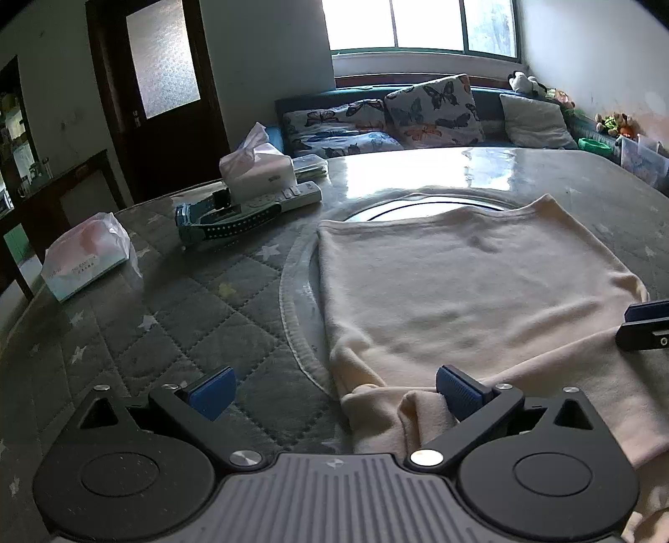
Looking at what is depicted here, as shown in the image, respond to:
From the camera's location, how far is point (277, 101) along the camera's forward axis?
65.99 inches

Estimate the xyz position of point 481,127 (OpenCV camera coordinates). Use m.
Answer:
(1.008, -1.156, 1.763)

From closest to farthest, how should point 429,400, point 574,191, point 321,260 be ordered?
point 429,400, point 321,260, point 574,191

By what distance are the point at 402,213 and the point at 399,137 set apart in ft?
5.50

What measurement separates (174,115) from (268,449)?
247.9cm

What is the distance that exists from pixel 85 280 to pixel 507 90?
2.69 m

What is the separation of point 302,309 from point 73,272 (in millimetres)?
307

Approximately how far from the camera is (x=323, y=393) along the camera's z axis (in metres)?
0.17

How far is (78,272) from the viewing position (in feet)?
0.93

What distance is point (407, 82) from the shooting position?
1947mm

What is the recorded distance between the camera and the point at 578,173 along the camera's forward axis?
0.40 meters

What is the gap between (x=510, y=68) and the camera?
2104 millimetres

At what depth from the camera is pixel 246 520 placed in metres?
0.04

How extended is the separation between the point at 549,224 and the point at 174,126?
96.56 inches

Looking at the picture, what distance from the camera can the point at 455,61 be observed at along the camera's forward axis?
81.88 inches

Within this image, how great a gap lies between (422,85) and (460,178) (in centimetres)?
169.4

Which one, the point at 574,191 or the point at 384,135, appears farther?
the point at 384,135

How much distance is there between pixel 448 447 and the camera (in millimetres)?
62

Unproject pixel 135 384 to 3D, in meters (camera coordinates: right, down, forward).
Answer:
(-0.147, 0.066, 0.184)

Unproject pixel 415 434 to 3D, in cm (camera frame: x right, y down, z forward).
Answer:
(3.3, 6.0, 11.9)

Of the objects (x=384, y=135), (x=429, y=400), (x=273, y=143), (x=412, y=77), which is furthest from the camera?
(x=412, y=77)

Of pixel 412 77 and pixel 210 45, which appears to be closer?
pixel 210 45
